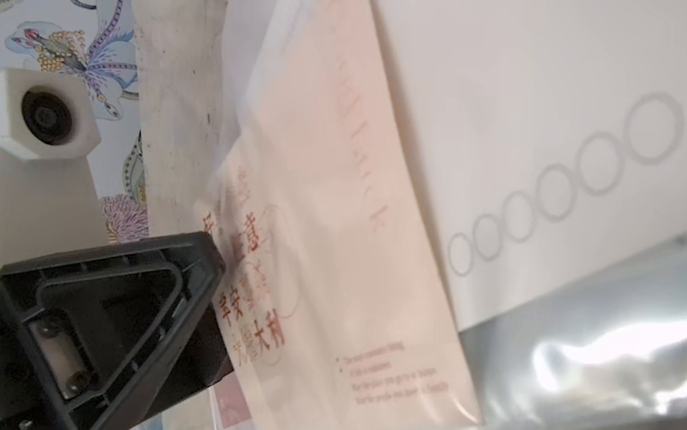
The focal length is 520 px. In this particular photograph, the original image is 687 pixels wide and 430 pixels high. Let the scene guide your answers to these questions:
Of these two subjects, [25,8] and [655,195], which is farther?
[25,8]

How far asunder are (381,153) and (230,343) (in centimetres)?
12.9

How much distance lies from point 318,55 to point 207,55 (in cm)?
23.9

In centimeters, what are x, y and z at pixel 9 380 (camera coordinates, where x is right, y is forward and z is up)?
(-10.4, 18.4, -5.1)

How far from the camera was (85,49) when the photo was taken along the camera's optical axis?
68.1cm

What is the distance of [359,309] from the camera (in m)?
0.132

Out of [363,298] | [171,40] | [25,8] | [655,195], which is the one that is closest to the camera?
[655,195]

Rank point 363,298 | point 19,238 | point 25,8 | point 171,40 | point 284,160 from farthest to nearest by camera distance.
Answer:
point 25,8 → point 171,40 → point 19,238 → point 284,160 → point 363,298

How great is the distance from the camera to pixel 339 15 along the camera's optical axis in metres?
0.123

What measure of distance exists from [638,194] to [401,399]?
75 millimetres

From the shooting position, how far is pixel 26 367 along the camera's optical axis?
18.6 cm

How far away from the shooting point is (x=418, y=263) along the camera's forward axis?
0.106 metres

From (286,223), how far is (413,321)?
0.065 metres

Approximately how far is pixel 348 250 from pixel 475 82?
2.09 inches

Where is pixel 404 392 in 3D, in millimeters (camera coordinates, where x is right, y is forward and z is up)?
(15, 121, -40)

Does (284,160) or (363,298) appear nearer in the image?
(363,298)

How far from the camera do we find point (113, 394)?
0.178 metres

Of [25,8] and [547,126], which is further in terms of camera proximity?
[25,8]

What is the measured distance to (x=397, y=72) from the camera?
4.64 inches

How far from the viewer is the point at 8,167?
20.6 cm

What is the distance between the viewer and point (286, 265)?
16.8cm

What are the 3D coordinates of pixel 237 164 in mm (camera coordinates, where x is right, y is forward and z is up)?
(-35, 198, 15)

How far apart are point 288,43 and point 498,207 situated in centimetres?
8.7
